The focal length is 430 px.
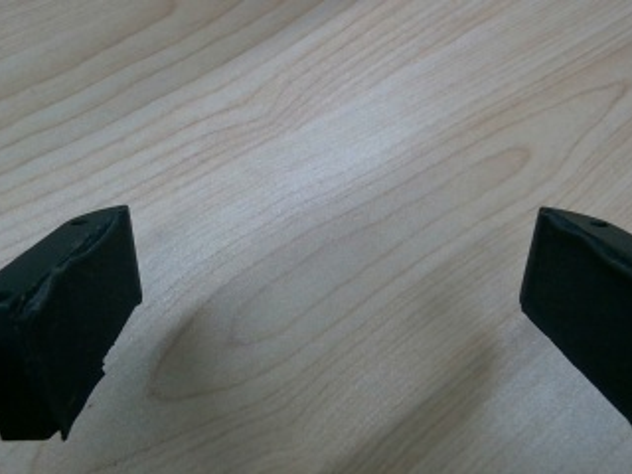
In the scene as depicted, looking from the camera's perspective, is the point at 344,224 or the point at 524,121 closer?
the point at 344,224

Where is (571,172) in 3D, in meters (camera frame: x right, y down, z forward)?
(0.079, -0.020, 0.135)

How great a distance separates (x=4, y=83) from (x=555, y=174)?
18.4 centimetres

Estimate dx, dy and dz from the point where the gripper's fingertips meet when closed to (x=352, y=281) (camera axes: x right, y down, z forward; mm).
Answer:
(4, 10, 4)

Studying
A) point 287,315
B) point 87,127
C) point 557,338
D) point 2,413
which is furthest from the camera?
point 87,127

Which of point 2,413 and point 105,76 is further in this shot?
point 105,76

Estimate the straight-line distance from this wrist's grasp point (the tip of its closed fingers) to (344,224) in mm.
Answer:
13

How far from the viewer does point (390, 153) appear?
0.444ft

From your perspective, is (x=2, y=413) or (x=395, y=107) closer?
(x=2, y=413)

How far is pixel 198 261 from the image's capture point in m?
0.12

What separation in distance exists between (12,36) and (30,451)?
0.473 feet

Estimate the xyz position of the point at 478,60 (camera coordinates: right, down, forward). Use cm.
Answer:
(5.8, -6.3, 15.5)

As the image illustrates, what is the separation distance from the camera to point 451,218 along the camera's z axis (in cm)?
12.6

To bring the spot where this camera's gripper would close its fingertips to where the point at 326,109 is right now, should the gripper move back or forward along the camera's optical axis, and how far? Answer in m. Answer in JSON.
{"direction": "forward", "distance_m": 0.031}

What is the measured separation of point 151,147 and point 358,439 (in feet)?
0.34

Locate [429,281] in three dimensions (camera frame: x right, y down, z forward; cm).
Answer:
(3.0, 1.2, 11.7)

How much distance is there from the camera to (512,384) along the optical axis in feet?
0.35

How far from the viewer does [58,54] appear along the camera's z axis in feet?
0.49

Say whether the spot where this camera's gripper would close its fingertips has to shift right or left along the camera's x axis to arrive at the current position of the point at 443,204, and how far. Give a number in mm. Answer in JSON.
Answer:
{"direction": "right", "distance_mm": 32}

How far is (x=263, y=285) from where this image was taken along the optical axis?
0.11 meters

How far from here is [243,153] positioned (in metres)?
0.13

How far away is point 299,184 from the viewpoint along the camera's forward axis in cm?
12.9

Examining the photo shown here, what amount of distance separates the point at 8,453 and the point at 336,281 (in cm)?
8.4

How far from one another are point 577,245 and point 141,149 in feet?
0.39

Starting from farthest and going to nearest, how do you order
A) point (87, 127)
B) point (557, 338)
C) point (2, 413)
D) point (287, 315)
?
point (87, 127) → point (287, 315) → point (557, 338) → point (2, 413)

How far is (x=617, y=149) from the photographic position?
0.14 meters
